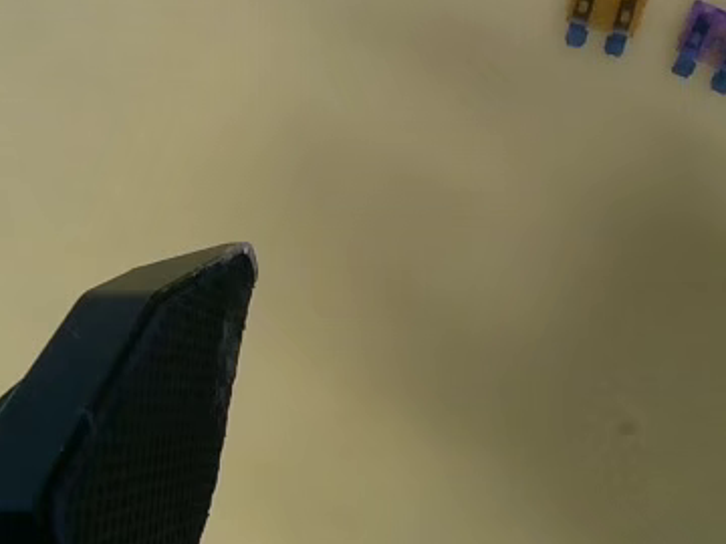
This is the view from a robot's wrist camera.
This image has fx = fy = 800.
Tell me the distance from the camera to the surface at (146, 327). 7 centimeters
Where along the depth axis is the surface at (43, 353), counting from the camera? 7 centimeters
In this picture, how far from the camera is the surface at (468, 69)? 18 centimeters
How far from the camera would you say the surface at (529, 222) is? 17 centimeters
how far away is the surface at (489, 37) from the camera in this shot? 19 centimeters
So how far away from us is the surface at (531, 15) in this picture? 18 centimeters
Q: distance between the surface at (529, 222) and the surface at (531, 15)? 5 centimeters
